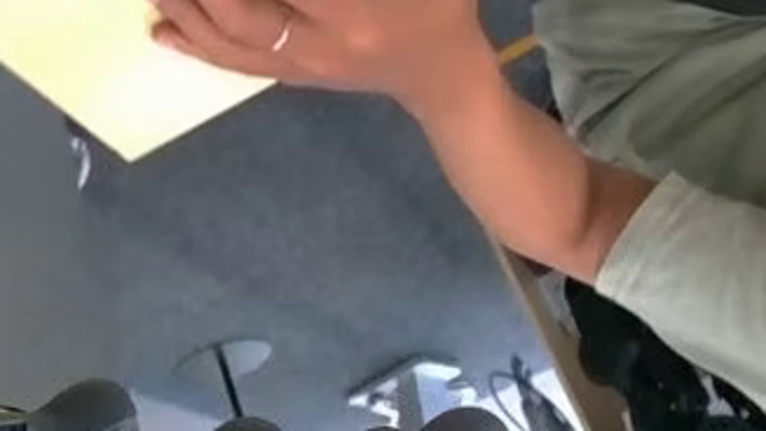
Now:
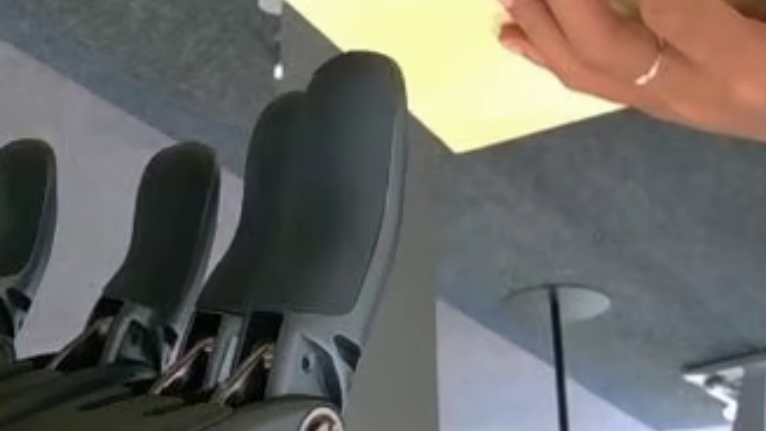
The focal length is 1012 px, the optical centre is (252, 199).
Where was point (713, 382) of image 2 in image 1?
[374, 400]
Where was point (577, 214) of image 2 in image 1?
[225, 268]
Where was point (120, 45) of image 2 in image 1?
out of view
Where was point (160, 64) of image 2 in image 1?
out of view
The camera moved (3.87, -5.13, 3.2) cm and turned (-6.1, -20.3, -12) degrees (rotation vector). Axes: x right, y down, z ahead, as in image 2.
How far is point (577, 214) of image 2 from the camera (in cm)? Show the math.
Same point in image 1: (225, 268)
Lens distortion: small
Without the rotation = (225, 268) rotated by (6.1, 20.3, 12) degrees = (590, 192)
Parallax in y = 192 - 214 = -22 px
Pixels from centre = 192 - 199 = -7 px
Depth = (focal length * move down - pixels from centre * move ahead) / parallax = (1012 * (-5.13) - (-7) * 3.2) / (-22) = (-5191.56 - (-22.4)) / (-22) = -5169.16 / (-22) = 235.0 cm
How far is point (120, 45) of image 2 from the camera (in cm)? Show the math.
Same point in image 1: out of view, so can't triangulate
Estimated depth: about 180.4 cm
